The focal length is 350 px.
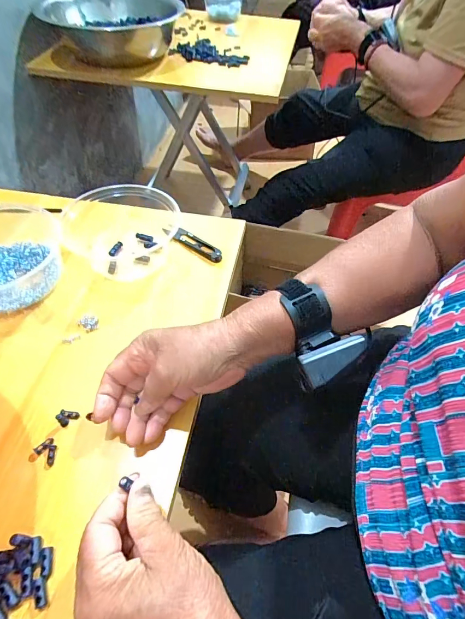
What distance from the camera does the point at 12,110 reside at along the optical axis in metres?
0.868

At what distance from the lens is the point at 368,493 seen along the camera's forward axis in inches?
10.29

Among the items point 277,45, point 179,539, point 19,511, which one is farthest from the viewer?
point 277,45

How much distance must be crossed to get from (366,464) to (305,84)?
5.626 ft

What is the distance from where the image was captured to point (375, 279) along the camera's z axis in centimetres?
30.0

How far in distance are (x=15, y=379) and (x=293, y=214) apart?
885 mm

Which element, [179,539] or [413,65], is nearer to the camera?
[179,539]

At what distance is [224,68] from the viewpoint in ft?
2.946

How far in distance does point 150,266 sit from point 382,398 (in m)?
0.321

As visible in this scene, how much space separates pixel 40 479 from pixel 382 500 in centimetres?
27.7

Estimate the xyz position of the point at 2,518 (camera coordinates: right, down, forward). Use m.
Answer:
(-0.179, 0.165, 0.281)

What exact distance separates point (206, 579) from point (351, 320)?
224 mm

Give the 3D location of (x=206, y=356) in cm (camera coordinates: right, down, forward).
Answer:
(-2.0, 3.9, 29.3)

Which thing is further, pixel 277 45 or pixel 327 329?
pixel 277 45

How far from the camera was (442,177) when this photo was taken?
959mm

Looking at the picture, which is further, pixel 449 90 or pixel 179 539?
pixel 449 90

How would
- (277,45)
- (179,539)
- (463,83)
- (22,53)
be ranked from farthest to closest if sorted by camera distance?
(277,45)
(22,53)
(463,83)
(179,539)

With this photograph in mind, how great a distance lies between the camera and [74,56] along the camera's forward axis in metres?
0.812

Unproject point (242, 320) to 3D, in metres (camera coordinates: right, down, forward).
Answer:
(0.010, 0.010, 0.295)

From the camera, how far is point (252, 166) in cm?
150.5

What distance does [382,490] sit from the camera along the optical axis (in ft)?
0.814

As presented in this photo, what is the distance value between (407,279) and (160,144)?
1524 mm

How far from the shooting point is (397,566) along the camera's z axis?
0.718 ft
